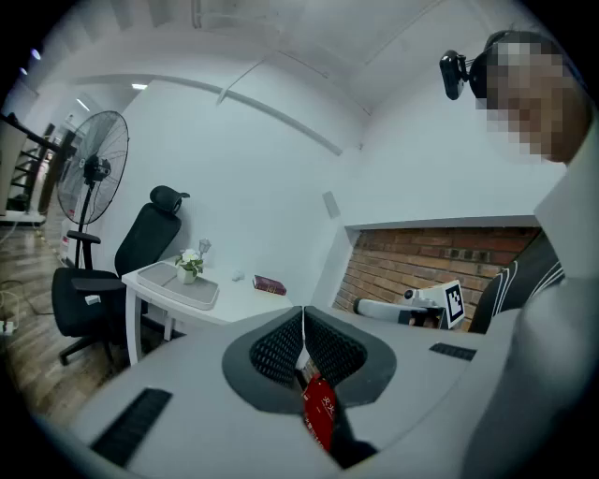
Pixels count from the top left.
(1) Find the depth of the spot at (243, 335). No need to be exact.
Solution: 6cm
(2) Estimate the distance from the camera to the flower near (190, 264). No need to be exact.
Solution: 47cm
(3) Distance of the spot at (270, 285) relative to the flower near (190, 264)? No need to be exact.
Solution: 53cm
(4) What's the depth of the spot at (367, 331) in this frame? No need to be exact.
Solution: 6cm
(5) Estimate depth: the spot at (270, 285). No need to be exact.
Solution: 89cm
